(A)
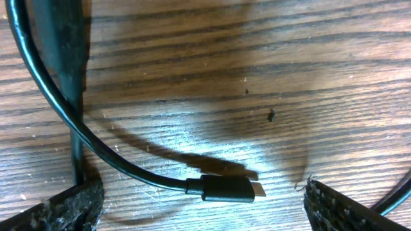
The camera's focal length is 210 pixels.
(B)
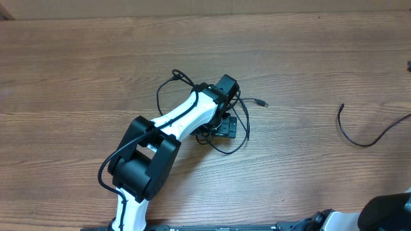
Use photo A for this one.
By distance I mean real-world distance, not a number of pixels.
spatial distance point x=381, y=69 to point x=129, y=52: 9 cm
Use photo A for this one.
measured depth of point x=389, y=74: 8 cm
